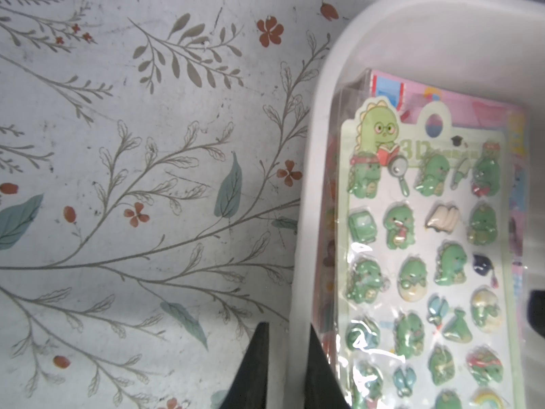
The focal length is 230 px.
the point at (46, 216) z-depth - 4.9 inches
camera-to-point at (341, 224) distance - 3.9 inches
the point at (218, 26) distance to camera - 5.2 inches
